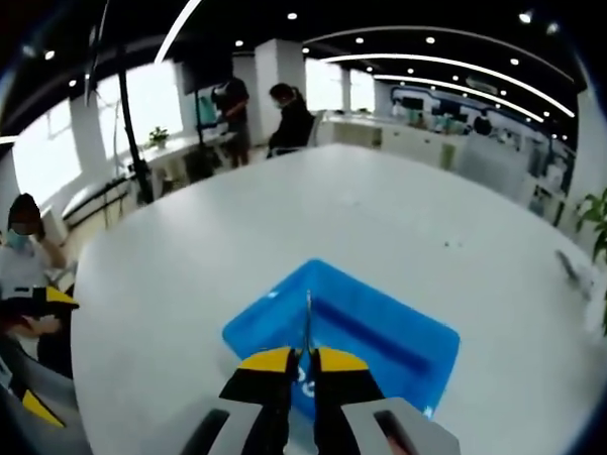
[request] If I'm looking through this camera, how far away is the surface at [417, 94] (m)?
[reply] 4.132 m
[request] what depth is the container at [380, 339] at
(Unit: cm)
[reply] 18.5 cm
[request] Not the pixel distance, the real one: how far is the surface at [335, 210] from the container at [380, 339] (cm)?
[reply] 28.3 cm
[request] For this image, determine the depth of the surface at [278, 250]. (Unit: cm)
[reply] 32.4 cm
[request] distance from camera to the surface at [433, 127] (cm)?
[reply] 382.9 cm
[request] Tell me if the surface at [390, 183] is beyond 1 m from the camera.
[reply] no
